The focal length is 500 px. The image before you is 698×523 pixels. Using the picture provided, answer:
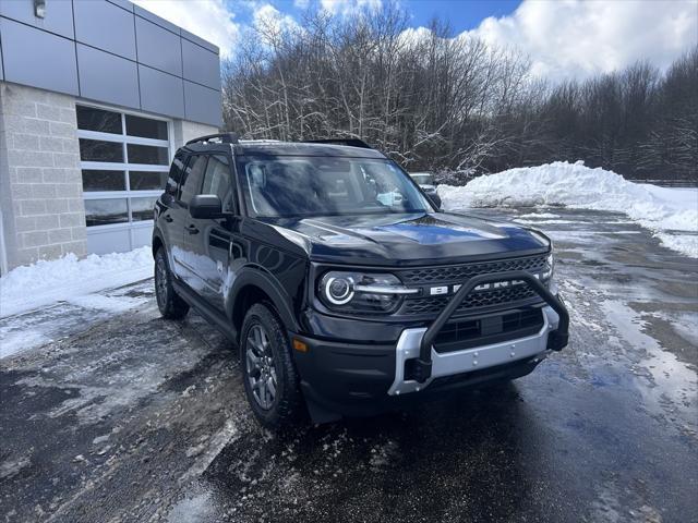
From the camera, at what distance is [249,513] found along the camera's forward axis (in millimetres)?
2547

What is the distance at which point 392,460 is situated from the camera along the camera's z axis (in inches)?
119

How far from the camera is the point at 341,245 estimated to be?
2.81 metres

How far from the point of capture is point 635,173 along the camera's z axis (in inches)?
1997

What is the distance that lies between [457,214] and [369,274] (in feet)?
5.97

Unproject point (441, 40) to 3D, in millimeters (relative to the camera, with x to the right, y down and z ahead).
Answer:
(8270, -19818, 44500)

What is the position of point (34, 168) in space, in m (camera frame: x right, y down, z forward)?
(-5.31, -1.57, 8.38)

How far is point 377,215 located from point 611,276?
6.37 meters

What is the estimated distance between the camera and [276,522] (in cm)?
248

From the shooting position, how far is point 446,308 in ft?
8.68

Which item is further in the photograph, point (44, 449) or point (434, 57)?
point (434, 57)

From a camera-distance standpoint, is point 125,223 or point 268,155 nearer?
point 268,155

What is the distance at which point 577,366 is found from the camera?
4.51 meters

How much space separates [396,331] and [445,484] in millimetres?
937

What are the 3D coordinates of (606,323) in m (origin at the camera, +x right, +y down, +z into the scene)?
(3.04, 0.73, 5.84)

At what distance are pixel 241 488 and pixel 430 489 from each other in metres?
1.04

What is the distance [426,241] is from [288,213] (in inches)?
49.1

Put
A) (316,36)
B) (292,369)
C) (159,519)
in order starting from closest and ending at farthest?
(159,519)
(292,369)
(316,36)

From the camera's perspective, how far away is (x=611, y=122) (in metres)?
54.3

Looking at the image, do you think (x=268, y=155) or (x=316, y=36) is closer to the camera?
(x=268, y=155)

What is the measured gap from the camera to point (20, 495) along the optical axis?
8.89ft

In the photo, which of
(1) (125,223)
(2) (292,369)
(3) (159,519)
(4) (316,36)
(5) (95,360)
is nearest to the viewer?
(3) (159,519)

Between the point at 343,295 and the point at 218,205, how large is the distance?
146cm
